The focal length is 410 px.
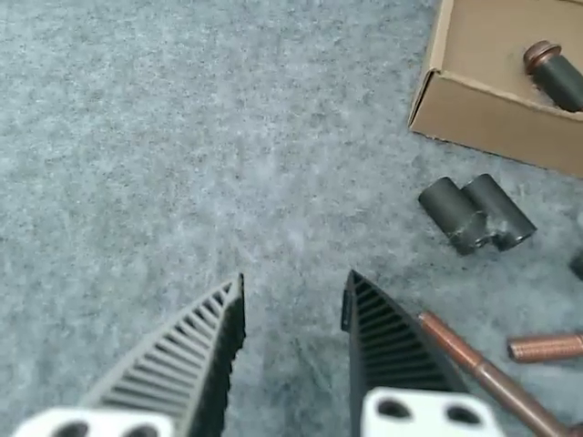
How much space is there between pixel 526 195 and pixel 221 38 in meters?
0.175

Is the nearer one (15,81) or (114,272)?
(114,272)

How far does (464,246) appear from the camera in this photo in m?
0.172

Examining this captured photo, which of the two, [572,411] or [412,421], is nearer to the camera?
[412,421]

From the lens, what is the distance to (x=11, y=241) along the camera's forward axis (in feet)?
0.586

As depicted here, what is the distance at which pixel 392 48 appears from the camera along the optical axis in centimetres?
22.5

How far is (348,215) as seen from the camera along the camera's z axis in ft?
0.599

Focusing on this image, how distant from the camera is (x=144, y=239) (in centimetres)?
17.8

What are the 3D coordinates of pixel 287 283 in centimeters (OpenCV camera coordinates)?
(-0.2, 2.6, 17.1)

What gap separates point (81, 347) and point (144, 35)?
169 mm

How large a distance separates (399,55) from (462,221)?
0.345 feet

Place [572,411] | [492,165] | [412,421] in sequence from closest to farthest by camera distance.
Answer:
[412,421] → [572,411] → [492,165]

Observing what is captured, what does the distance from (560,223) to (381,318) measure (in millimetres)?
125

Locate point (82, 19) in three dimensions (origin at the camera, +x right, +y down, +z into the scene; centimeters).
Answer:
(-11.9, -11.6, 23.5)

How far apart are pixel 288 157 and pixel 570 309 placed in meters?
0.135

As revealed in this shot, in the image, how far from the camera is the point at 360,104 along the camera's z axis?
20.8 cm

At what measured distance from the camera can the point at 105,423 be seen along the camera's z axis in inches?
2.72

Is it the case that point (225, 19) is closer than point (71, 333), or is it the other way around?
point (71, 333)

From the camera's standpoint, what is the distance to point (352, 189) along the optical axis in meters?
0.188

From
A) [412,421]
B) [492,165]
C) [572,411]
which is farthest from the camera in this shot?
[492,165]

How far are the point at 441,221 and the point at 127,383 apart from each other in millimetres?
141

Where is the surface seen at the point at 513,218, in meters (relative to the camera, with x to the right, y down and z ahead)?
(0.092, -0.001, 0.170)

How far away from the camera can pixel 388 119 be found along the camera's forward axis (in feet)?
0.672
